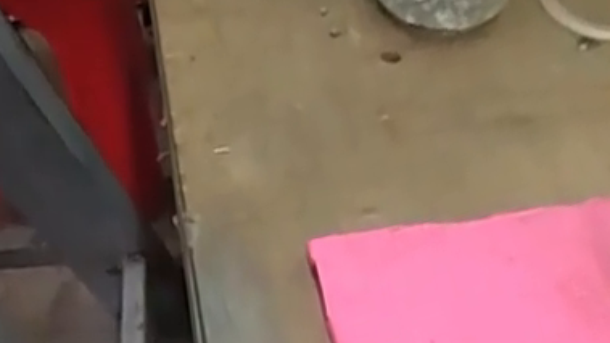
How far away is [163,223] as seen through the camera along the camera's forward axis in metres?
1.309

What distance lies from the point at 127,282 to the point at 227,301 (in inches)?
24.26

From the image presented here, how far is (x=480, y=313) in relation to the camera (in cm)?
44.2

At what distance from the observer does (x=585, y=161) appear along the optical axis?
0.523 m

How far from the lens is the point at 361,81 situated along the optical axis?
1.788ft

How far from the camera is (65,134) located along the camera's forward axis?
90.6 centimetres

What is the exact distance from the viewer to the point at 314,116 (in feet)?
1.718

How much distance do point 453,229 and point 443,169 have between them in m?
0.050

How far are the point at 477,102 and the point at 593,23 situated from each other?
0.116 meters

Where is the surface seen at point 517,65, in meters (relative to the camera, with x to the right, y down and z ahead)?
(0.129, -0.065, 0.556)

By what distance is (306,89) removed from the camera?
536mm

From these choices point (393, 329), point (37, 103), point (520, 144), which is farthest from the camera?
point (37, 103)

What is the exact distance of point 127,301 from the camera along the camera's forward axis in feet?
3.463

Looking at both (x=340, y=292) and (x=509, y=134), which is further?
(x=509, y=134)

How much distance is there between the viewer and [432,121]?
0.530 m

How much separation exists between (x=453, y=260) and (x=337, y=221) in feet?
0.212

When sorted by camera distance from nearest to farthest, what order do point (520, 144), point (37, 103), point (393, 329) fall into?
point (393, 329) → point (520, 144) → point (37, 103)

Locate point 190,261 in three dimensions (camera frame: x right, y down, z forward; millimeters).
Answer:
(-59, 46, 477)

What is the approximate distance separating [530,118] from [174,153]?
0.207 metres

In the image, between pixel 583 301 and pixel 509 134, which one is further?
pixel 509 134

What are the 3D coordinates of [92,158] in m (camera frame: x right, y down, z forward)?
(-0.217, -0.014, 0.942)

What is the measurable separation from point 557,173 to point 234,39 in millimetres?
208
